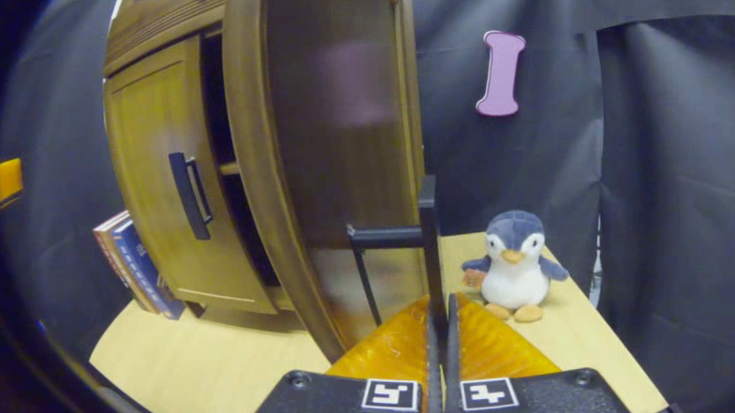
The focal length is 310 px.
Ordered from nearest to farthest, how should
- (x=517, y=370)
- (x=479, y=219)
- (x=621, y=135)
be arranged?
(x=517, y=370), (x=621, y=135), (x=479, y=219)

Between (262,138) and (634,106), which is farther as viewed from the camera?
(634,106)

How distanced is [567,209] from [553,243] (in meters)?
0.157

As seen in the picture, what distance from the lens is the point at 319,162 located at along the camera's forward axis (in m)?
0.132

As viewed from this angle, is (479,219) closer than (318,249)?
No

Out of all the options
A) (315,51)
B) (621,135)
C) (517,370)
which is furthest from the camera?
(621,135)

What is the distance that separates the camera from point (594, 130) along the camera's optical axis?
28.49 inches

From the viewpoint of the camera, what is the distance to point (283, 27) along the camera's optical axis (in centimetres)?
9.1

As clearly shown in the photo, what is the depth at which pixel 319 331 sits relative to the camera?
12.9cm

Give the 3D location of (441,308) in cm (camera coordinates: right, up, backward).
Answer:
(2.9, -5.0, -11.8)

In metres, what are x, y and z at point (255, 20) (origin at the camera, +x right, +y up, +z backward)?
(-0.042, 0.066, -0.075)

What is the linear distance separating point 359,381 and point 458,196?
0.879m

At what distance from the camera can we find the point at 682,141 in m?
0.339

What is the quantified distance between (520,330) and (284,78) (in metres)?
0.555

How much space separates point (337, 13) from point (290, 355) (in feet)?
1.900

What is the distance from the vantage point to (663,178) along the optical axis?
42.7 centimetres

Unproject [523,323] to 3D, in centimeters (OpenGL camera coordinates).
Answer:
(27.2, -25.7, -45.7)

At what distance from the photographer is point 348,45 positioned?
15.0 centimetres

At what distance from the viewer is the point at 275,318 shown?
23.16 inches

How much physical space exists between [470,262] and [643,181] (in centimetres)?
54.4

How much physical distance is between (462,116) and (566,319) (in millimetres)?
668

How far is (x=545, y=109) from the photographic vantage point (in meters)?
0.746

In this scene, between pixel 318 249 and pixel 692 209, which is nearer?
pixel 318 249
